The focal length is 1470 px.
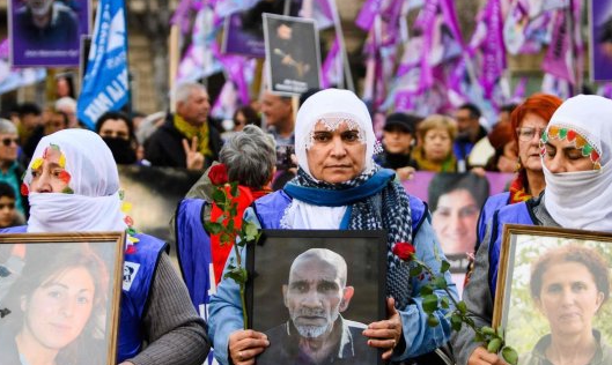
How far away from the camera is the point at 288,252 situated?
4.03 meters

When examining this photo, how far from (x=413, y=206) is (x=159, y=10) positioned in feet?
118

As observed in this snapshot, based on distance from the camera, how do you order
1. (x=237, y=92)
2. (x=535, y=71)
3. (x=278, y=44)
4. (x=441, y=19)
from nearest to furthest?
(x=278, y=44), (x=441, y=19), (x=237, y=92), (x=535, y=71)

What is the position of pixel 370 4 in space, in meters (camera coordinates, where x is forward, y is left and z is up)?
(19.20, -0.85, 2.34)

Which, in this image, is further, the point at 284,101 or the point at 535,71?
the point at 535,71

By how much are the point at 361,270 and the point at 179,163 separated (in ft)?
19.9

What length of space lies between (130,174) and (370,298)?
15.8ft

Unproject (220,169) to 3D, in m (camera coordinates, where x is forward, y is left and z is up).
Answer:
(5.87, 0.34, 0.05)

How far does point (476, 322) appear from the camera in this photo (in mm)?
3925

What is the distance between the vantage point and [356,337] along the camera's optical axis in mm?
3974

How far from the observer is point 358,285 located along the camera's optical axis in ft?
13.1

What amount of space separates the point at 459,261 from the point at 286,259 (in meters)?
4.88

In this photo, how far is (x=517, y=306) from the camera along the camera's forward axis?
12.8 feet

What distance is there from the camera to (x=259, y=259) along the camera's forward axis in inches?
160

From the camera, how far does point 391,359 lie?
4.07 meters

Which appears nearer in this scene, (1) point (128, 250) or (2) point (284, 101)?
(1) point (128, 250)

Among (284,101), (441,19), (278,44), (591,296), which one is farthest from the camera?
(441,19)

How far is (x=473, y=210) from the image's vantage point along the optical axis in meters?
8.93

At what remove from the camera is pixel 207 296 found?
20.2 ft

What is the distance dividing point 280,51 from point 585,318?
8773 mm

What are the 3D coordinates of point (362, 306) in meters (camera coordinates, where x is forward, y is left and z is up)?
(3.99, -0.15, -0.34)

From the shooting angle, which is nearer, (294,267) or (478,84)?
(294,267)

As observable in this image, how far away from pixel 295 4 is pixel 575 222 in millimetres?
11468
